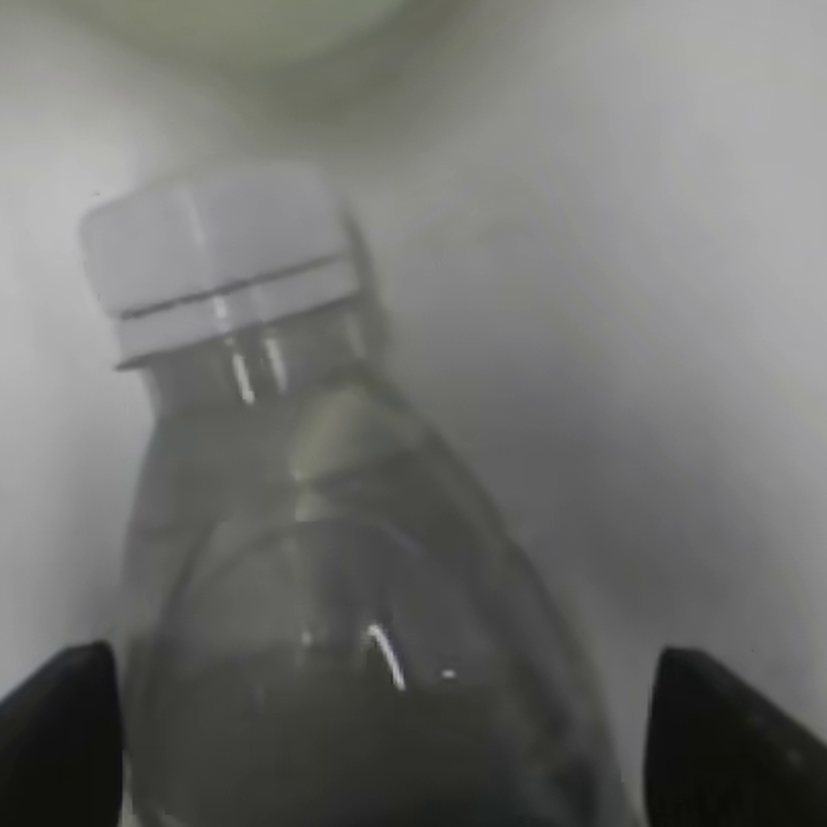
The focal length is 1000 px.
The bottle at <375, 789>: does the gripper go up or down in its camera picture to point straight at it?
Down

